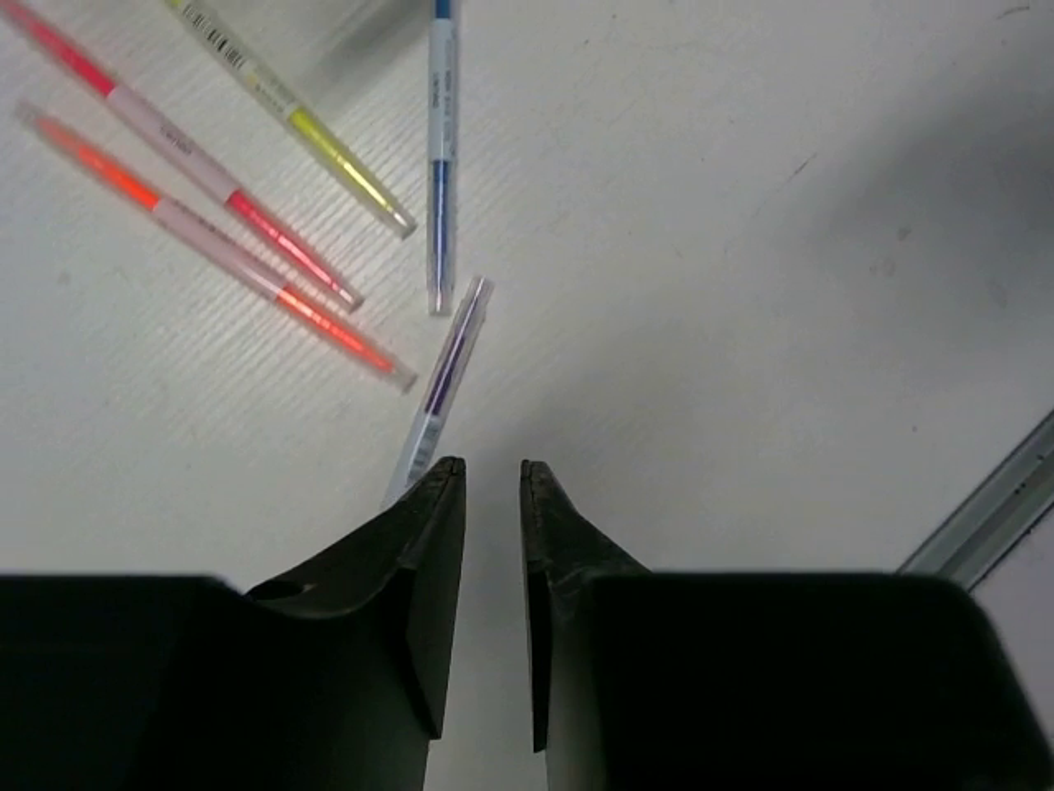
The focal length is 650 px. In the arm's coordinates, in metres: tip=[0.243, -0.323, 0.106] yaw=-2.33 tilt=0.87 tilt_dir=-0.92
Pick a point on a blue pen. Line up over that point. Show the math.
Blue pen: at (445, 33)
Going straight down, the gripper lands at: (454, 437)
Gap right in the picture ~ -0.004 m
Gap up in the picture ~ 0.144 m
Picture right, in the arm's axes = (cos(yaw), sin(yaw)) = (cos(-2.33), sin(-2.33)) = (-0.688, -0.725)
Picture up, in the arm's axes = (-sin(yaw), cos(yaw)) = (0.725, -0.688)
Move = gap right * picture right + gap up * picture up = -0.004 * (-0.688, -0.725) + 0.144 * (0.725, -0.688) = (0.107, -0.096) m
Goal = tip + move = (0.243, -0.323) + (0.107, -0.096) = (0.350, -0.419) m
Distance to move = sqrt(0.107**2 + (-0.096)**2) = 0.144 m
Lined up before moving (within 0.02 m)? 0.144 >= 0.02, so no
